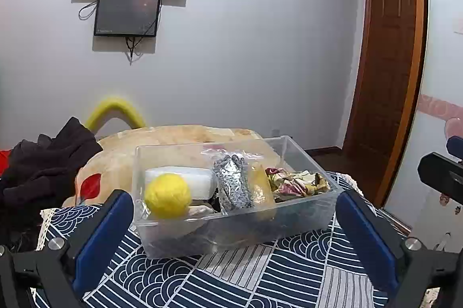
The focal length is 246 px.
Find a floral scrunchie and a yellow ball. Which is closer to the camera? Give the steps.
Floral scrunchie: pixel (297, 184), depth ≈ 28.0 cm
Yellow ball: pixel (168, 196), depth ≈ 21.6 cm
Compare the depths: 21.6 < 28.0
Answer: yellow ball
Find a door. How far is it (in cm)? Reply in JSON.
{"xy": [387, 56], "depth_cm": 179.4}
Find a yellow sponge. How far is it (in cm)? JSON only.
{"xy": [261, 185], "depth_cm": 27.5}
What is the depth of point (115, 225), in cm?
9.0
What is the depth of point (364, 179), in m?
2.045
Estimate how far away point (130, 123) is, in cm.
151.4
